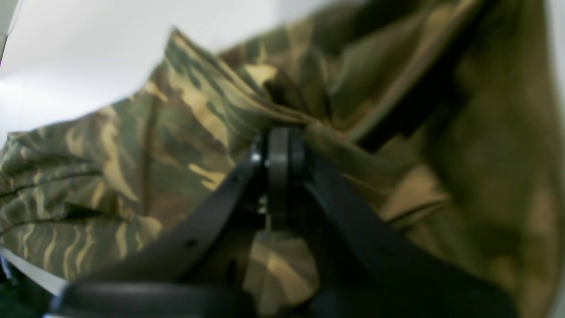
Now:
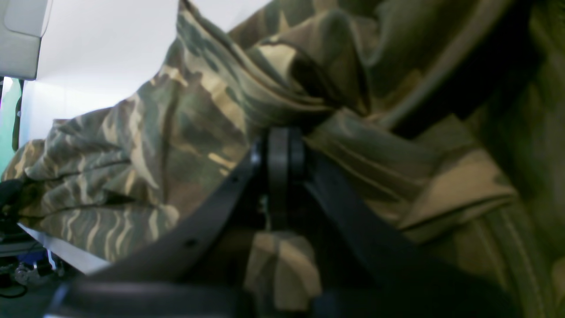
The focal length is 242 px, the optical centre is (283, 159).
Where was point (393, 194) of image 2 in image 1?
hidden
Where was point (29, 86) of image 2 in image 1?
out of view
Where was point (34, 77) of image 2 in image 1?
out of view
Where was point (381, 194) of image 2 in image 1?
hidden
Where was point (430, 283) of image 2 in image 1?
on the gripper
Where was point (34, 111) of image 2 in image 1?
out of view
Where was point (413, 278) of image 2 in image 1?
on the gripper
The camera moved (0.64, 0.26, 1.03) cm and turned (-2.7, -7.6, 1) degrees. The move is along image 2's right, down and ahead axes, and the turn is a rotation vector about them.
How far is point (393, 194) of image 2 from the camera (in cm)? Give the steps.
Same point in image 1: hidden, so can't triangulate
Depth ≈ 9.5 cm
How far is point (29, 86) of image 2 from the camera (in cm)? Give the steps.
Same point in image 1: out of view, so can't triangulate
Depth ≈ 57.4 cm
